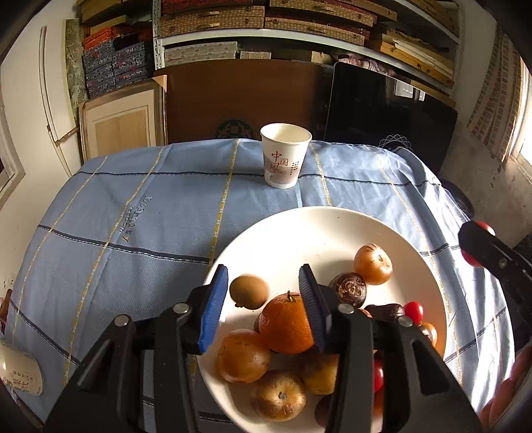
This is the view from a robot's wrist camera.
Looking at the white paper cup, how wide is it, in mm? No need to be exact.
about 61 mm
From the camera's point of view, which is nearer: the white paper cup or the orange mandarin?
the orange mandarin
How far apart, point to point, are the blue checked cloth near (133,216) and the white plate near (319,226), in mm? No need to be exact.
about 257 mm
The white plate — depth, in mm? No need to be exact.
about 234 mm
